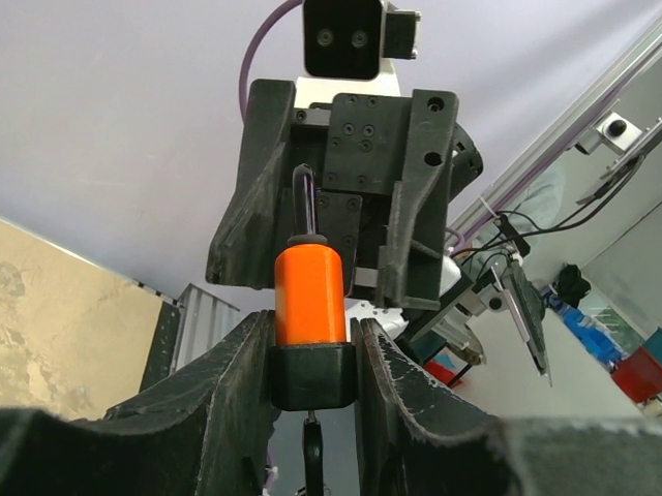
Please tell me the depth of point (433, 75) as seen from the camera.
Approx. 622mm.
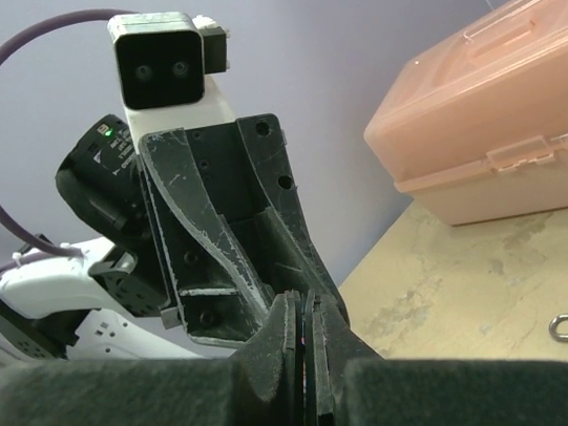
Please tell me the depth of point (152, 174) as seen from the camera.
Approx. 212mm.
